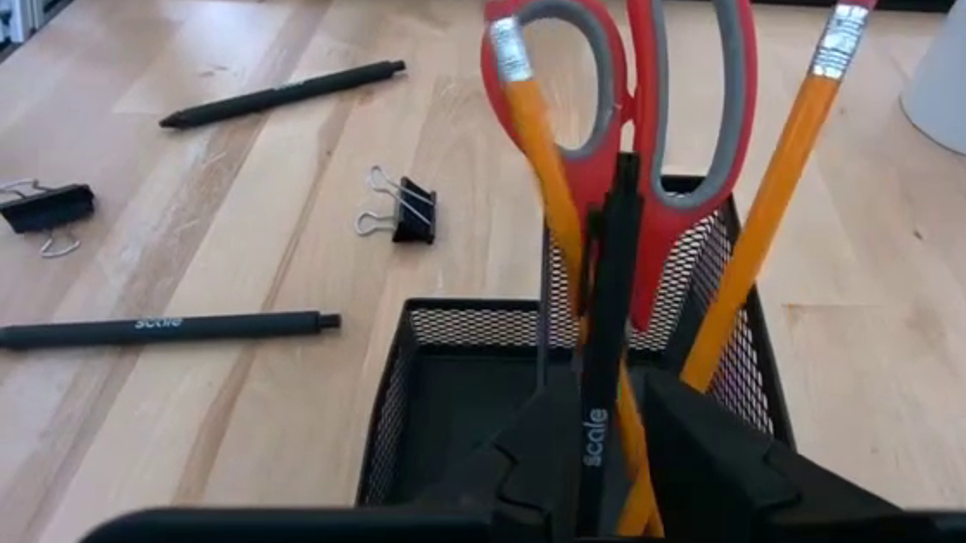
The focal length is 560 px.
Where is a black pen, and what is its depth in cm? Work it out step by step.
Location: (377, 71)
Edges: (161, 124), (405, 66)
Span in the image = √((405 - 161)² + (124 - 66)²) = 251 px
Actual span ≈ 14.7 cm
Distance from the camera = focal length · actual span / span in the image = 560 · 14.7 / 251 = 32.8 cm
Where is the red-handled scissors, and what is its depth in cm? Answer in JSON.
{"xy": [590, 165], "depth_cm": 14.6}
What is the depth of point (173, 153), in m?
0.311
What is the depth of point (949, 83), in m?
0.329
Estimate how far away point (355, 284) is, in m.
0.260
